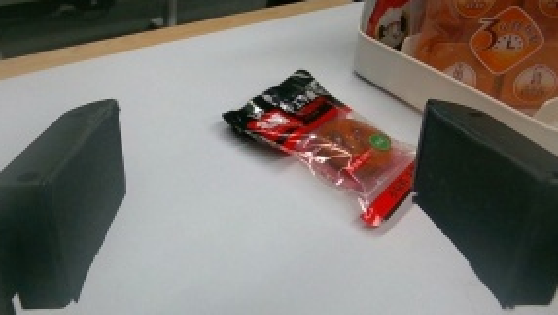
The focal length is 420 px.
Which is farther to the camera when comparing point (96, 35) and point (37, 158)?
point (96, 35)

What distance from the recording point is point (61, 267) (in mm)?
72

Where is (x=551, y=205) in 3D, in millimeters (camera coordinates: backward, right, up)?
(-75, 45, -8)

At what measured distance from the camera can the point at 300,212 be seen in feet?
0.988

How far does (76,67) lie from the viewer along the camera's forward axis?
406 mm

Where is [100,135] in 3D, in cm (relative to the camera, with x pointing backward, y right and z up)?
(-8.7, -3.8, 0.5)

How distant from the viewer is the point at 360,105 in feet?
1.404

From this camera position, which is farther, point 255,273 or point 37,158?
point 255,273

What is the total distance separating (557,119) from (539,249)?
0.347 metres

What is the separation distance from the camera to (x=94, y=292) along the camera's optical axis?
0.229m

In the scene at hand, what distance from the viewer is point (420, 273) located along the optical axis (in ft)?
0.913

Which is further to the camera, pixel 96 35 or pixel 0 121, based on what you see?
pixel 96 35

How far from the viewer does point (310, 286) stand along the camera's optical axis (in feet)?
0.842

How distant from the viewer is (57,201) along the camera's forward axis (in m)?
0.069

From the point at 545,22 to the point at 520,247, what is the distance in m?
0.393

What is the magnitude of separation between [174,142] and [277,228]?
0.116 meters

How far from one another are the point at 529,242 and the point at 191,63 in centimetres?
40.9
